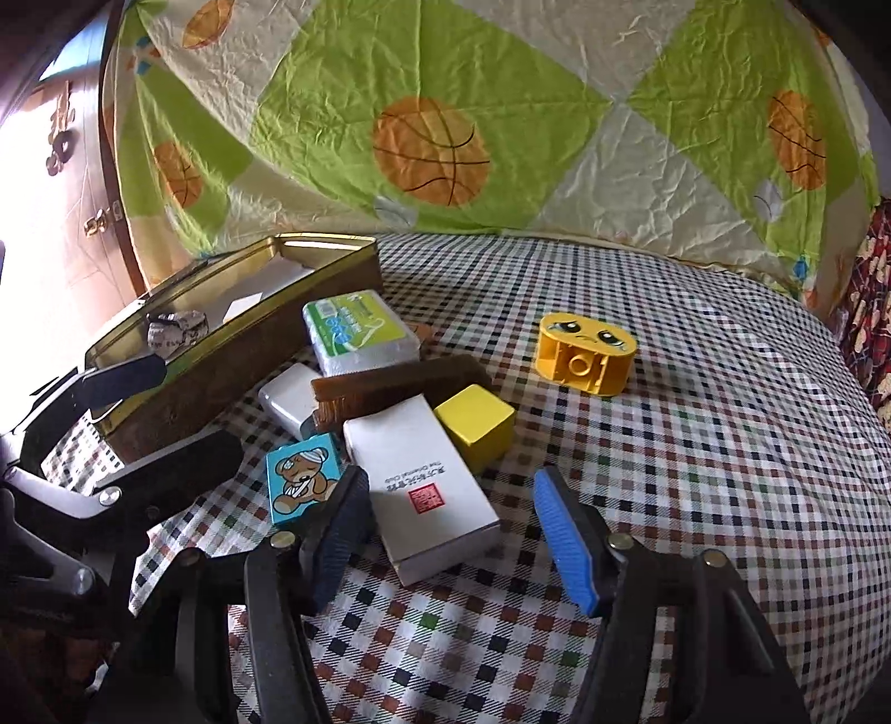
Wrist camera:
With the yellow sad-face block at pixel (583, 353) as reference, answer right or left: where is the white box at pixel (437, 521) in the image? left
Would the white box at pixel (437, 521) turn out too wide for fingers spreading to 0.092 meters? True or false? false
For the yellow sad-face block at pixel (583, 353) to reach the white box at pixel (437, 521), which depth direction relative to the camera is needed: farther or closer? closer
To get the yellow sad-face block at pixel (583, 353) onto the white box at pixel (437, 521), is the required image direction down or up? down
